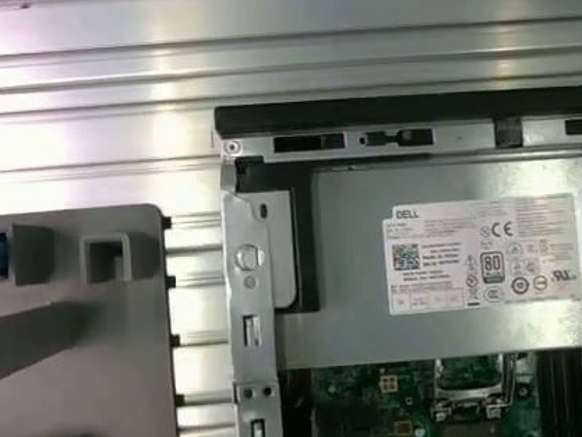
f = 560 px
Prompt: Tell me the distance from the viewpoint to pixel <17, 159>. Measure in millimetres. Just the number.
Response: 383

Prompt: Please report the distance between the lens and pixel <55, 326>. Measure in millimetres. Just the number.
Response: 345

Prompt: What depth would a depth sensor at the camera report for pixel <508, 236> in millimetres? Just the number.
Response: 217

